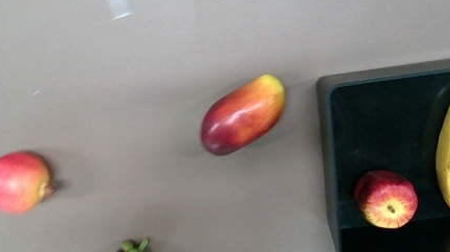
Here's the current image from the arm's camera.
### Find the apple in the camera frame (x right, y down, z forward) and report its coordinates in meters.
[0.210, 0.092, 0.488]

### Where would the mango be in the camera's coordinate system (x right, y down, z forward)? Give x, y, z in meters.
[0.033, -0.011, 0.470]

